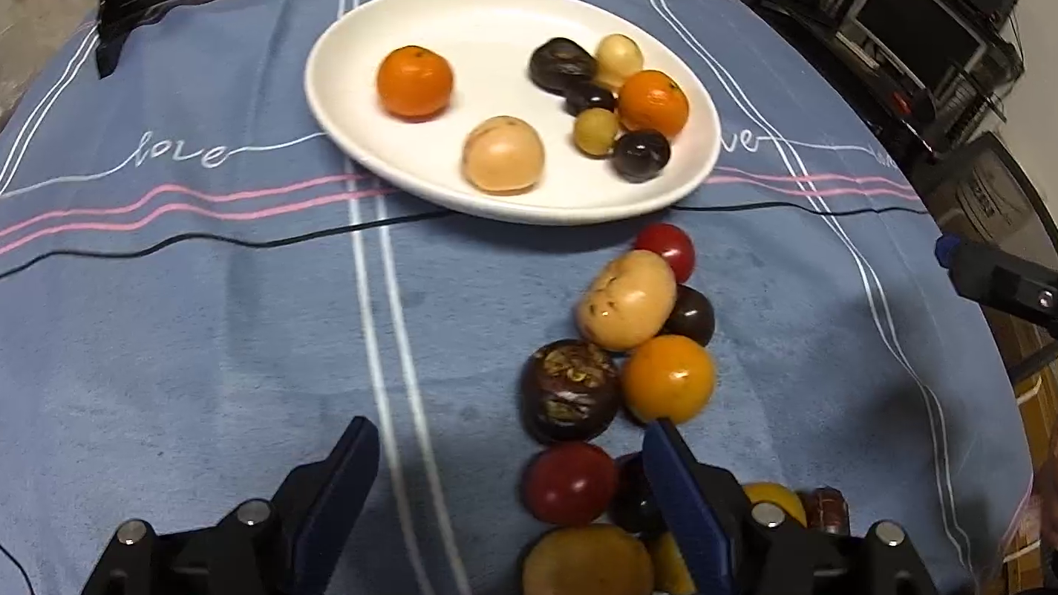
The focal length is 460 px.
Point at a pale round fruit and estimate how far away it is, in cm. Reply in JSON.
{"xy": [504, 155], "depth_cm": 20.6}
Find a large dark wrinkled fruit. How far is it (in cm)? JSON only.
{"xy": [563, 64], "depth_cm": 26.3}
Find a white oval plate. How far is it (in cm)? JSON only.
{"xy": [509, 16], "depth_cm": 30.9}
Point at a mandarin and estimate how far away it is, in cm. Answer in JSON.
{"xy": [413, 81], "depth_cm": 22.0}
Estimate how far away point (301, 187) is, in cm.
21.5
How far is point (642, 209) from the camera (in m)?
0.196
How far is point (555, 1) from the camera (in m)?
0.311
